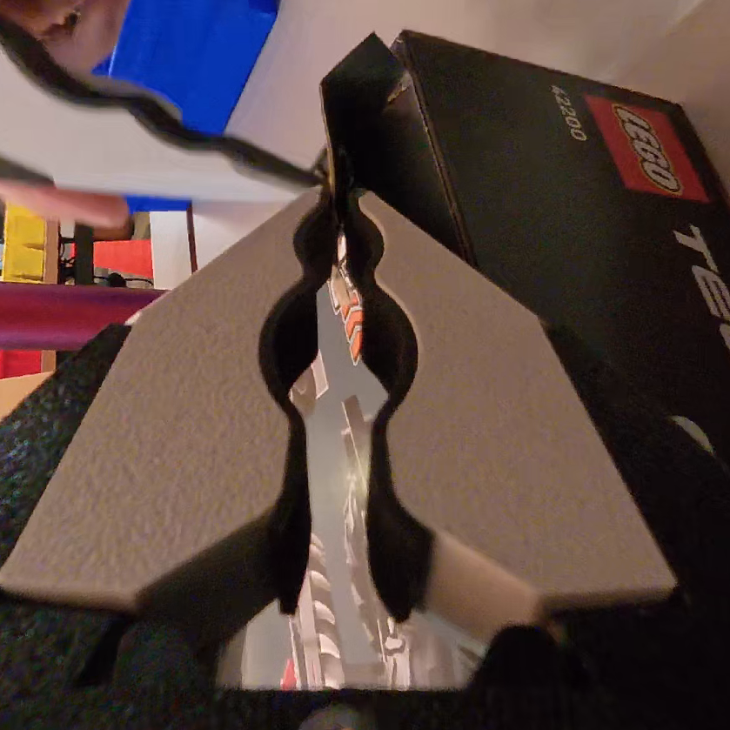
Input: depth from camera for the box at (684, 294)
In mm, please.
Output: 142
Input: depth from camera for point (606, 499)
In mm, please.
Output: 77
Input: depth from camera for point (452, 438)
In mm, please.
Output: 82
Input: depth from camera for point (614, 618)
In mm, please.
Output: 67
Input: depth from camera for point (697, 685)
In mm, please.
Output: 63
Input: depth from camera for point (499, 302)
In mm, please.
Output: 102
